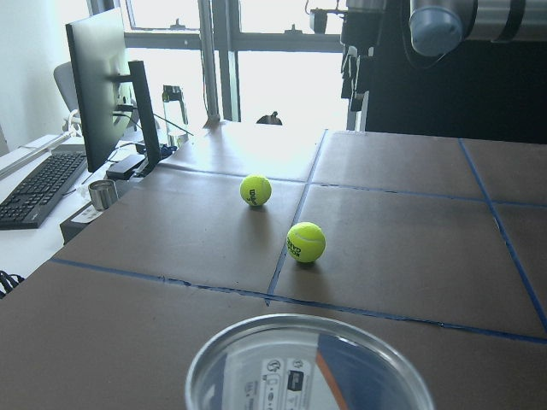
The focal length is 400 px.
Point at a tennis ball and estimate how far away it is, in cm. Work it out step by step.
Position in the image: (306, 243)
Edges: (286, 242), (325, 242)
Span in the image = 325 − 286 = 39 px
Actual span ≈ 6.6 cm
Distance from the camera = focal length × actual span / span in the image = 400 × 6.6 / 39 = 67.7 cm
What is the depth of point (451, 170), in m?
1.020
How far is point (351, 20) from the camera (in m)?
0.782
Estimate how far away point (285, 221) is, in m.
0.813
